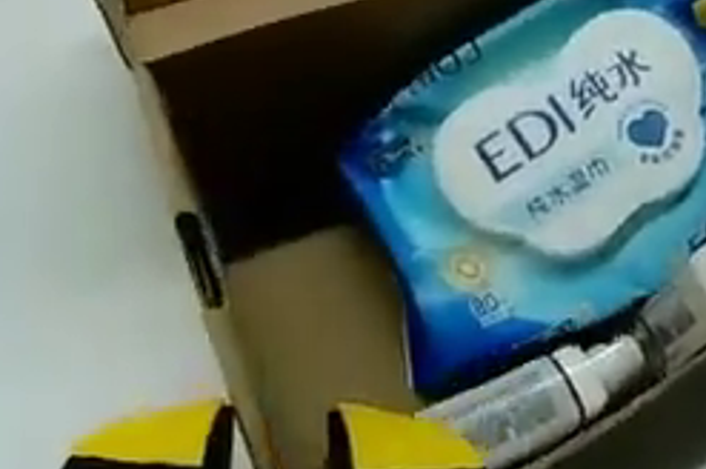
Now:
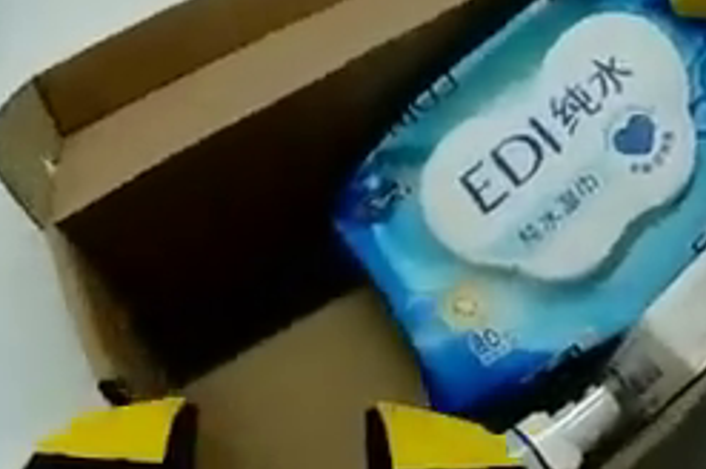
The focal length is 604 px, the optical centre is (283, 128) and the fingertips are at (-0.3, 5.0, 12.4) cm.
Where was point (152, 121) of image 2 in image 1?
[222, 7]
